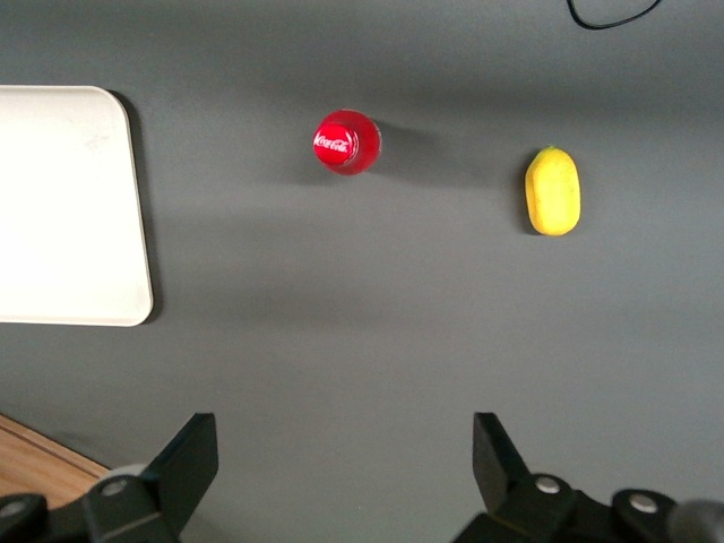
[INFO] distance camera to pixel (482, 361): 0.512 meters.
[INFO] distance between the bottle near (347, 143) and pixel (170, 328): 0.345 meters.
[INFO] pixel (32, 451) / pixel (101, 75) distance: 0.471 meters.
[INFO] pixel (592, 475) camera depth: 0.549 meters.
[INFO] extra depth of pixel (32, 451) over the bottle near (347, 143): 0.237 meters.
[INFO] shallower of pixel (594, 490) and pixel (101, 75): Pixel (101, 75).
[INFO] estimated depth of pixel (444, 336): 0.506 meters.
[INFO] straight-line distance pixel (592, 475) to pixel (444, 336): 0.274 meters.
